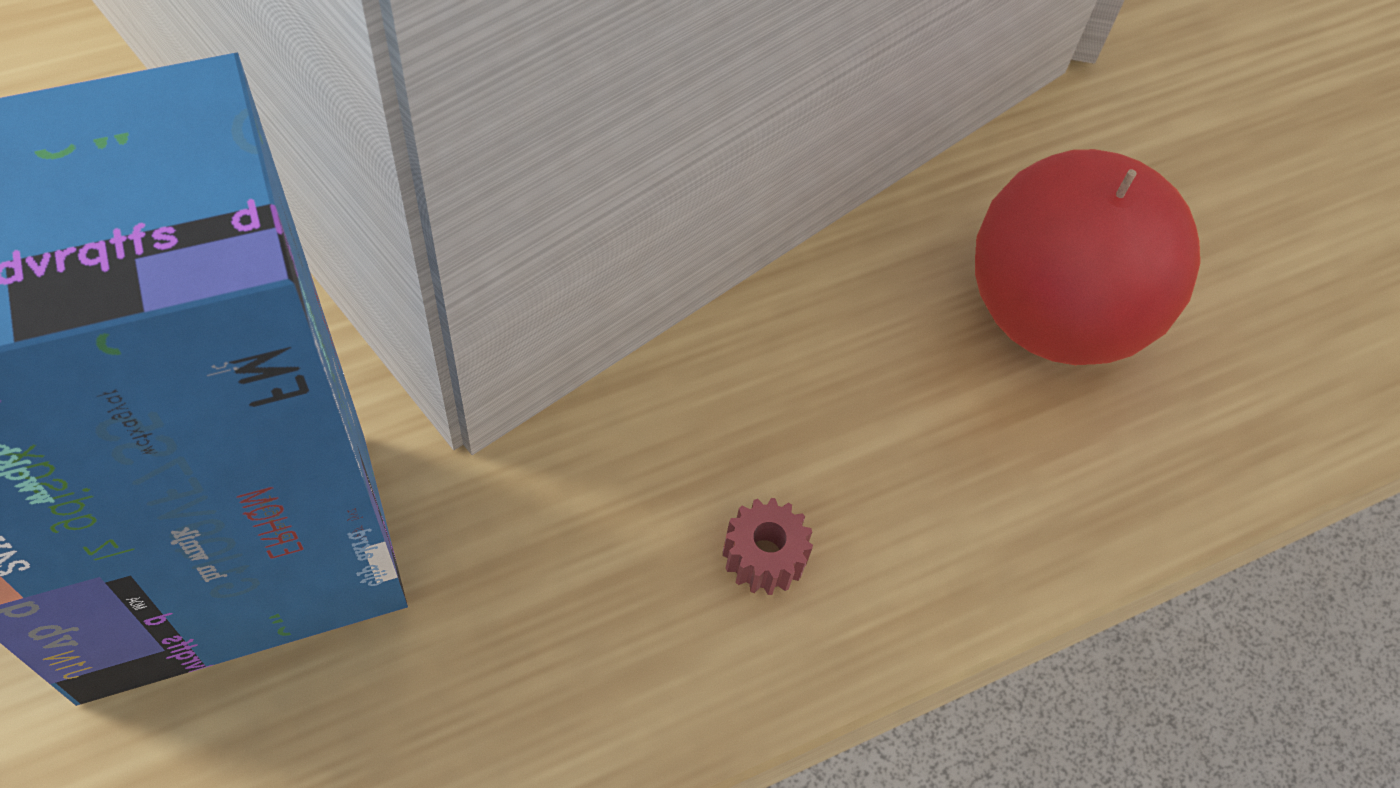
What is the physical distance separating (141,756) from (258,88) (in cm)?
18.2

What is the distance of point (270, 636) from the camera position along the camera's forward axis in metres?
0.35

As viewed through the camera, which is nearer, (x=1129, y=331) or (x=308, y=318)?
(x=308, y=318)

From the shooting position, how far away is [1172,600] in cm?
110.4

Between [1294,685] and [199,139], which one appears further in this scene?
[1294,685]

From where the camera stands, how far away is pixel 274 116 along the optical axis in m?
0.34

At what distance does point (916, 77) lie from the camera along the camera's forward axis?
41.0cm

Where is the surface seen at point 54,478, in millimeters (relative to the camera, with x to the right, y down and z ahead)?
(-128, 17, 253)

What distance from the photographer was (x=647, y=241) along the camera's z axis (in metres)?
0.37

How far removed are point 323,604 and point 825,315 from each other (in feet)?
0.61

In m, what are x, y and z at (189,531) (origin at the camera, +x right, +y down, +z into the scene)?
(-0.116, 0.031, 0.289)

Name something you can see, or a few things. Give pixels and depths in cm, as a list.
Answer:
- box (168,393): 24.3 cm

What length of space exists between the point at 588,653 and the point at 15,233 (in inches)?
7.64

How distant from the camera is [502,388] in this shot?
0.38 meters

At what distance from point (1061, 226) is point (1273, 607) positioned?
85.7 cm

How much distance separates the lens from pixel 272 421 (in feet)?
0.86

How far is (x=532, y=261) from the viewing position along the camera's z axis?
0.34 meters

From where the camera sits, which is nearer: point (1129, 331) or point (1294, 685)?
point (1129, 331)
